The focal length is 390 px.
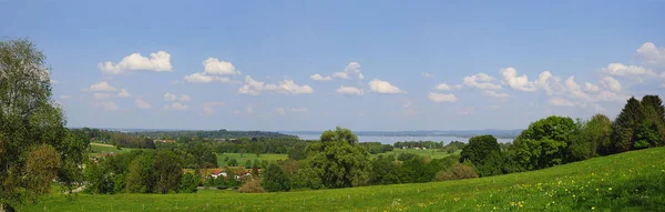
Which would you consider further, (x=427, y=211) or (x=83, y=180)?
(x=83, y=180)

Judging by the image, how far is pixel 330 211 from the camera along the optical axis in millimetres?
26703

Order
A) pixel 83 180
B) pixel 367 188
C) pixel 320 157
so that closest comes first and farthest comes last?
pixel 83 180
pixel 367 188
pixel 320 157

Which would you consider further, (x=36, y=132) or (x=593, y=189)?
(x=36, y=132)

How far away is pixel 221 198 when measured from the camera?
39.5 metres

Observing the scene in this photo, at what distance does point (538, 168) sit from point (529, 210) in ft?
220

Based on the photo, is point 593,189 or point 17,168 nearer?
point 593,189

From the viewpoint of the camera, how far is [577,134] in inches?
2685

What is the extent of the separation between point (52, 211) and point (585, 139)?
77.4 meters

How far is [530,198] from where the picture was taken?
13461 mm

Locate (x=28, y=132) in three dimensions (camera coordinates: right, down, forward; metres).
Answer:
(-19.02, 1.66, 24.25)

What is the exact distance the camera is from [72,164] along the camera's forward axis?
86.0ft

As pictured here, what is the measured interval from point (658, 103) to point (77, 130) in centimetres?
8704

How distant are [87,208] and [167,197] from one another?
9.40 m

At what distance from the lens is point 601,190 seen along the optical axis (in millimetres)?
12375

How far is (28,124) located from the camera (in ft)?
80.3

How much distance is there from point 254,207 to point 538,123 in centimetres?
5832

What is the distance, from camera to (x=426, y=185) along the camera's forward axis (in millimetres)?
41875

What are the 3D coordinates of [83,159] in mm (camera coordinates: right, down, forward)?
(-17810, 3808, 27766)

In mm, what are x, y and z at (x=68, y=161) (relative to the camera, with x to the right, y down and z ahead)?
(-17739, 3719, 26031)

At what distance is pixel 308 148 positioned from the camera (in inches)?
2426

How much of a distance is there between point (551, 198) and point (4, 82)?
30.0 m

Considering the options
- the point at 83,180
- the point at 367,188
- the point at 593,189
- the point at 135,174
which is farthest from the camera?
the point at 135,174
